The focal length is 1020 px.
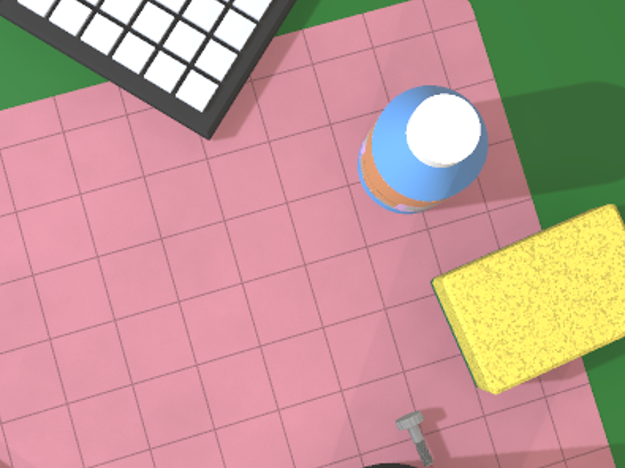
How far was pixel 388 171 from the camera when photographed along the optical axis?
1.521 ft

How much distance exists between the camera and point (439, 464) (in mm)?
538

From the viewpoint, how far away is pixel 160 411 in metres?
0.532

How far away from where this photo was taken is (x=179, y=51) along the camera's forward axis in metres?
0.528

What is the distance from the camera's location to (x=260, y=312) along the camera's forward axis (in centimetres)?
53.8

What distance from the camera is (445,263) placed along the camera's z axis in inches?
21.47

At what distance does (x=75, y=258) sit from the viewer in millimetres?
535

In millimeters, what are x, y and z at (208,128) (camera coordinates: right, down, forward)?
(-54, -55, 529)

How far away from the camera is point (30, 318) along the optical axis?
53.2cm

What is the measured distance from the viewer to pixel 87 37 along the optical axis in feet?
1.727

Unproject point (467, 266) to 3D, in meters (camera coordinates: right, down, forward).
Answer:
(0.077, 0.016, 0.509)
